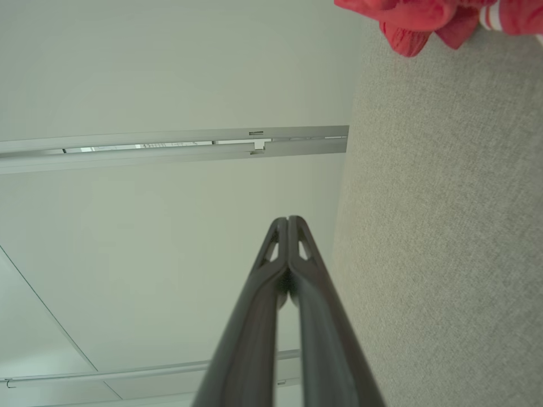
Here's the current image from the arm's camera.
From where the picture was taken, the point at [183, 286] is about 788mm away.
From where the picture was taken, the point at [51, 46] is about 472mm away.
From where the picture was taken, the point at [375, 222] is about 276mm away.
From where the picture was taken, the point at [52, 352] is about 878mm away.
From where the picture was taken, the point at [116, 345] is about 895mm away.
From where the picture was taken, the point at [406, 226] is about 224mm away.
